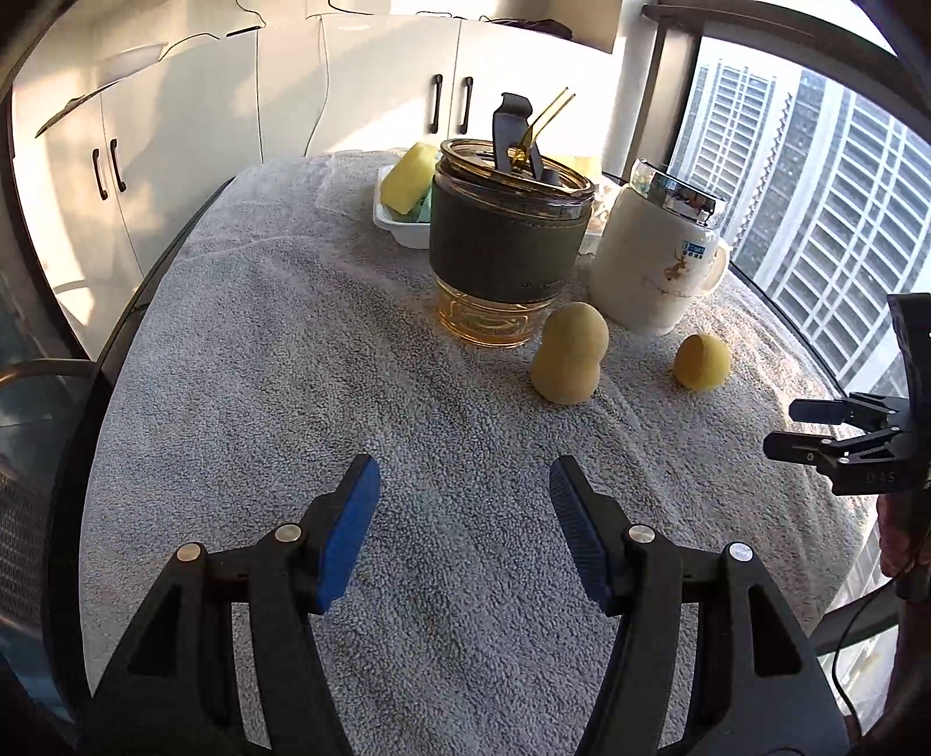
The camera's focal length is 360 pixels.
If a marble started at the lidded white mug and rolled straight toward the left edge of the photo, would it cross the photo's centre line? yes
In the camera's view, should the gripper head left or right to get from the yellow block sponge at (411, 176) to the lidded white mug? right
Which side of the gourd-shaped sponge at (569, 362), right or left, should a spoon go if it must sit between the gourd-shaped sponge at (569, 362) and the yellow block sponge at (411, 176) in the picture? left
